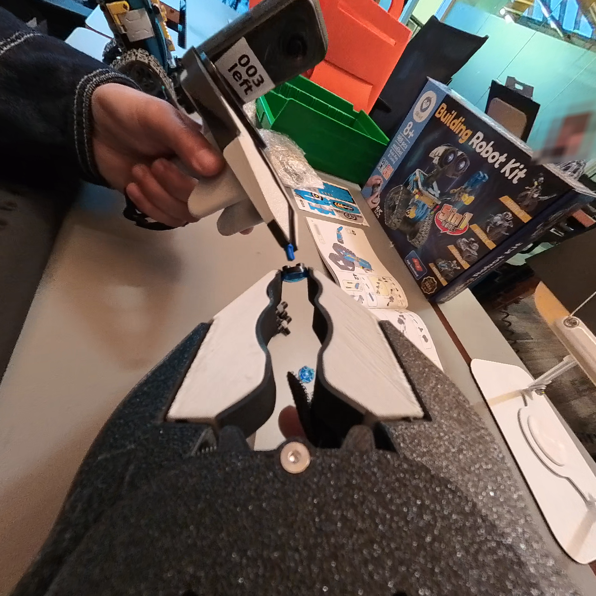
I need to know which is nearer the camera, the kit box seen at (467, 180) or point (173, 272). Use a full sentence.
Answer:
Measured from the camera, the closer of the kit box seen at (467, 180) and point (173, 272) is point (173, 272).
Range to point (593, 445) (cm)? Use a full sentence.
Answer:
Looking through the camera, point (593, 445) is about 144.7 cm away.
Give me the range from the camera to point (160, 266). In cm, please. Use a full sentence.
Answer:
Point (160, 266) has a depth from the camera of 24.9 cm.
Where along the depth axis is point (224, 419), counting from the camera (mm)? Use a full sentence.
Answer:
Looking through the camera, point (224, 419) is about 63 mm away.
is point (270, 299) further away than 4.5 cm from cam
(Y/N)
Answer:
Y
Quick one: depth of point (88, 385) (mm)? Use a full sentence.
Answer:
From the viewpoint of this photo, point (88, 385) is 170 mm away.
